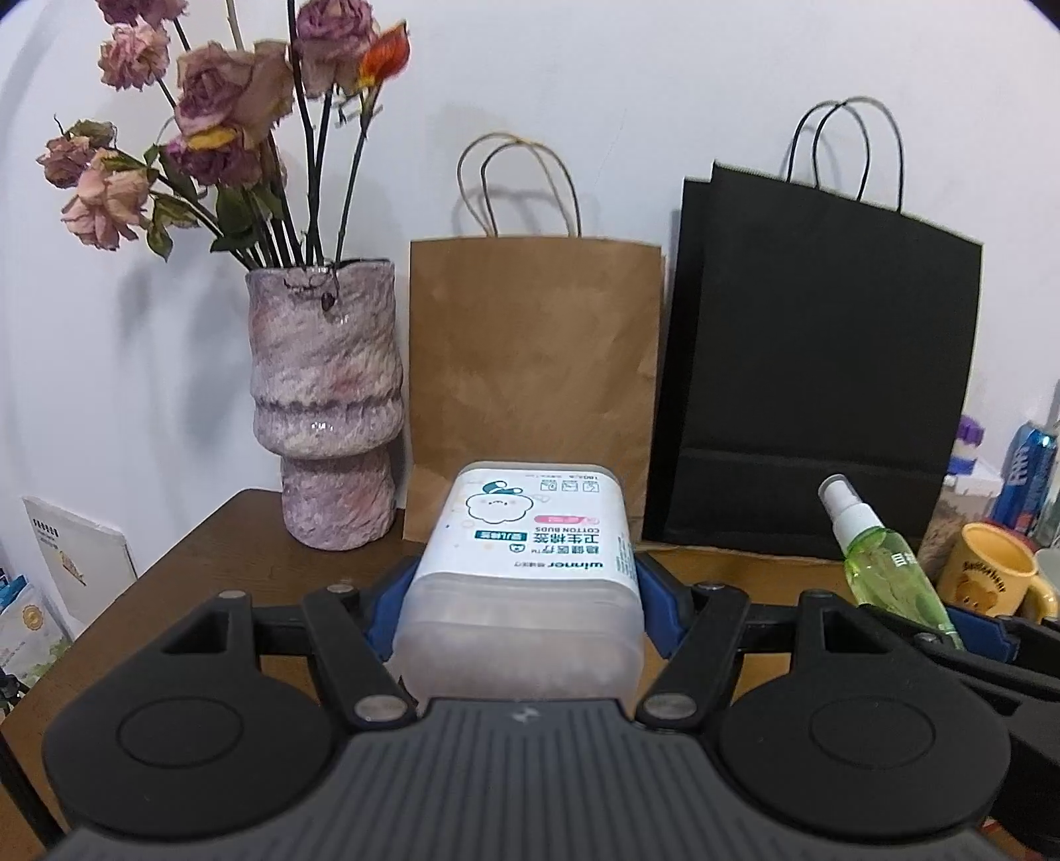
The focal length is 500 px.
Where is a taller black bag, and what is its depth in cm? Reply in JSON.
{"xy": [815, 358], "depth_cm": 30.6}
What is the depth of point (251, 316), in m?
0.334
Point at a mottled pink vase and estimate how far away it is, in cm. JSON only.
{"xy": [328, 405], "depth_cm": 34.8}
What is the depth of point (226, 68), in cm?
17.7
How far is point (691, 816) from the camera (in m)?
0.040
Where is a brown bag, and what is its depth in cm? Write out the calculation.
Position in the image: (534, 371)
Edges: (410, 335), (657, 341)
Span in the image = √((657 − 410)² + (341 − 335)²) = 247 px
Actual span ≈ 20.4 cm
Depth = focal length × actual span / span in the image = 500 × 20.4 / 247 = 41.3 cm
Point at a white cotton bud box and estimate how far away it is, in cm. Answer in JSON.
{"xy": [524, 570], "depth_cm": 12.0}
